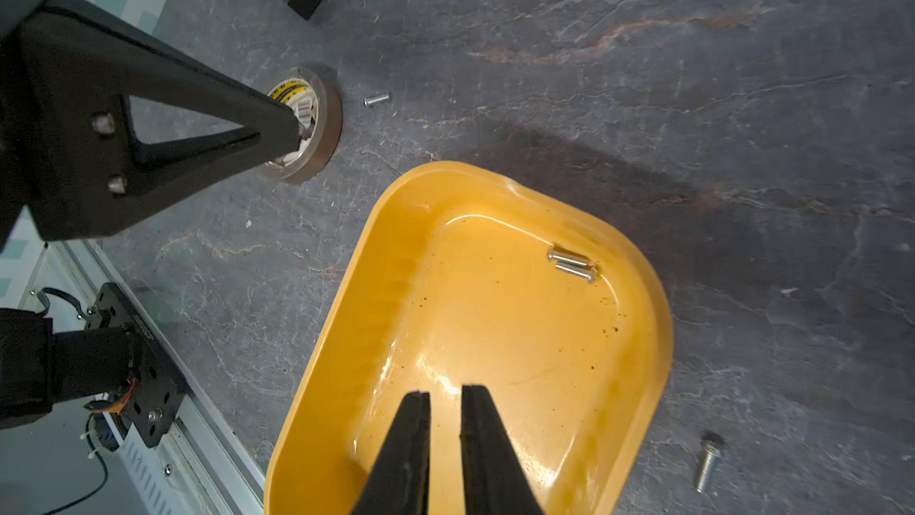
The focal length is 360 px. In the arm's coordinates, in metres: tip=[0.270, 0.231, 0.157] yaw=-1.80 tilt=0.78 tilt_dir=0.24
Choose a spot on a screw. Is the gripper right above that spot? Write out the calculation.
Screw: at (712, 444)
Spot straight below the gripper: (542, 353)
Offset right in the image ≈ 0.084 m
Offset up in the image ≈ -0.037 m
Image right, in the arm's axes = (cos(yaw), sin(yaw)) = (cos(-1.80), sin(-1.80)) = (-0.227, -0.974)
Image up, in the arm's axes = (-sin(yaw), cos(yaw)) = (0.974, -0.227)
Move = offset right · image right + offset up · image up = 0.084 · (-0.227, -0.974) + (-0.037) · (0.974, -0.227) = (-0.055, -0.073) m
Target = tip + move = (0.270, 0.231) + (-0.055, -0.073) = (0.215, 0.158) m
Length of the move = √((-0.055)² + (-0.073)²) = 0.091 m
Lined up (within 0.02 m)? 0.091 ≥ 0.02, so no
